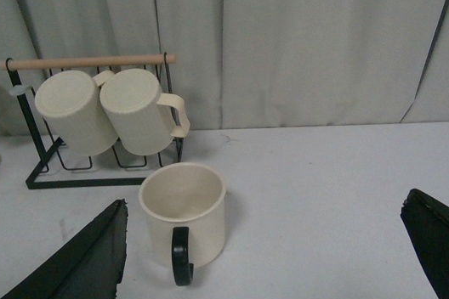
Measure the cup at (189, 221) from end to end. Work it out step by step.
Actual size ≈ 12.0 cm
Edges: (174, 164), (202, 265)
Apparent size = sqrt((202 - 174)^2 + (265 - 164)^2) = 105 px
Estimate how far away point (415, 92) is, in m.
0.587
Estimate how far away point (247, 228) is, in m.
0.433
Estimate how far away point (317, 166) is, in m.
0.535
